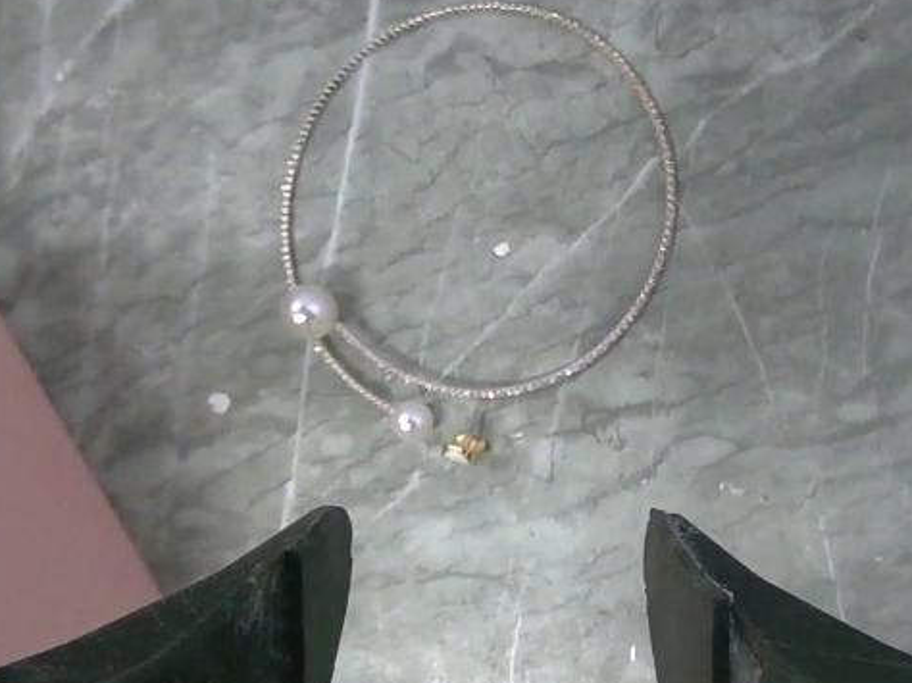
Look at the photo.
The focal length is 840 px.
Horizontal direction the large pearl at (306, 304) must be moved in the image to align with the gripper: right.
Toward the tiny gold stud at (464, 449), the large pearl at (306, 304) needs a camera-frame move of 43 mm right, 39 mm down and 1 mm back.
